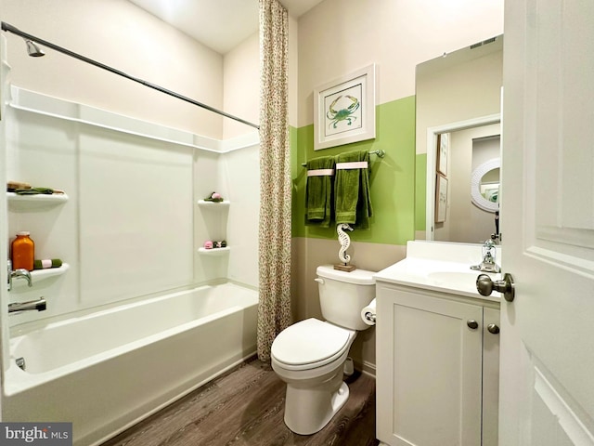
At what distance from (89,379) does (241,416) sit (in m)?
0.77

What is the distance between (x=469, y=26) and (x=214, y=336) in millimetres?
2360

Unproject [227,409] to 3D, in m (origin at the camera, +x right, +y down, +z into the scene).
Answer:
(-0.40, 1.06, 1.34)

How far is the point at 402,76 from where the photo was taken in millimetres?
1476

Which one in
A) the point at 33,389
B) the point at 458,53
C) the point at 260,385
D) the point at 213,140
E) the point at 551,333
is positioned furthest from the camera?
the point at 213,140

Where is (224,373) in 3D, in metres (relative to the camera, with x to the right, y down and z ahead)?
(-0.51, 1.04, 1.64)

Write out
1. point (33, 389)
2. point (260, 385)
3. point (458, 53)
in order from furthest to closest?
point (260, 385), point (458, 53), point (33, 389)

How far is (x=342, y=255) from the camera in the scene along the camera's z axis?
5.36 ft

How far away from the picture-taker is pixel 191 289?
2184 mm

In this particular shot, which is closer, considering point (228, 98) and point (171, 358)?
point (171, 358)

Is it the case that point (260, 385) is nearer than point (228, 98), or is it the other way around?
point (260, 385)

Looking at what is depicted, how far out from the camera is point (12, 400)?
0.95 meters

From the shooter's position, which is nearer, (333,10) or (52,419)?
(52,419)

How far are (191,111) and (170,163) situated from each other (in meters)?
0.58

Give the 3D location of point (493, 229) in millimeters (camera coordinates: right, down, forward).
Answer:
(1035, 32, 1239)

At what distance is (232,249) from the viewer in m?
2.32

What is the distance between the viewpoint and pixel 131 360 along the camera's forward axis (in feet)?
4.05

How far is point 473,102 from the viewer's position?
1.27 meters

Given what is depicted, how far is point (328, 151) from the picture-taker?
186 cm

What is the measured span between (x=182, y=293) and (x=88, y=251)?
0.75 m

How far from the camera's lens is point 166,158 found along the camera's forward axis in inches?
79.7

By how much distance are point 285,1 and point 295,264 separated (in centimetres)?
210

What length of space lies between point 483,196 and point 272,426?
166 centimetres
